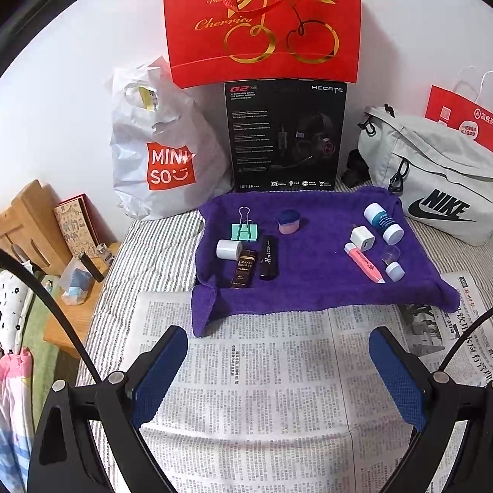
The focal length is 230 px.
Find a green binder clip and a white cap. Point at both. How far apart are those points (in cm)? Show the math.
Green binder clip: at (244, 228), depth: about 36.4 cm
White cap: at (228, 250), depth: about 32.4 cm
Difference in the image plane: about 4.0 cm
Depth difference = 36.4 - 32.4 = 4.0 cm
Total distance = sqrt(difference in the image plane^2 + depth difference^2) = sqrt(4.0^2 + 4.0^2) = 5.7 cm
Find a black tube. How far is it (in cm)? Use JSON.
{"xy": [267, 258], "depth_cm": 32.9}
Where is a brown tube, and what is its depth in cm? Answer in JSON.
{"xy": [243, 267], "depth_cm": 32.1}
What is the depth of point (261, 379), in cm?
23.6
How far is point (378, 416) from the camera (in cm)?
19.8
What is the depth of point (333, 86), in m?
0.301
